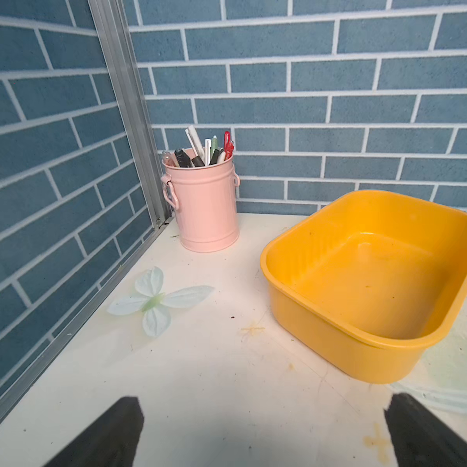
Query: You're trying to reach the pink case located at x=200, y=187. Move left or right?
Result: Left.
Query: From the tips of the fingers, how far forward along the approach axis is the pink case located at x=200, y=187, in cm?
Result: 27.4 cm.
